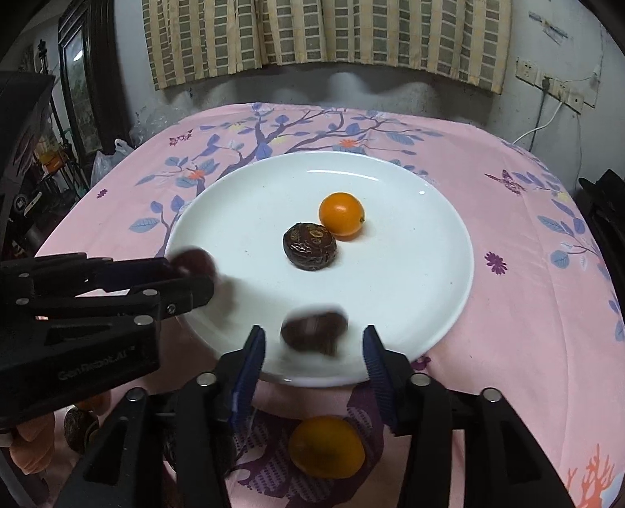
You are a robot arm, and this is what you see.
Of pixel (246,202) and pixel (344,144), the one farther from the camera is pixel (344,144).
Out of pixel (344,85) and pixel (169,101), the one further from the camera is pixel (169,101).
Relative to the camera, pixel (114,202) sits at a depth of 31.1 centimeters.
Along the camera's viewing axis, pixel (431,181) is 28.9 centimeters out.
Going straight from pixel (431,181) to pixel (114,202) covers 47.4 centimeters.
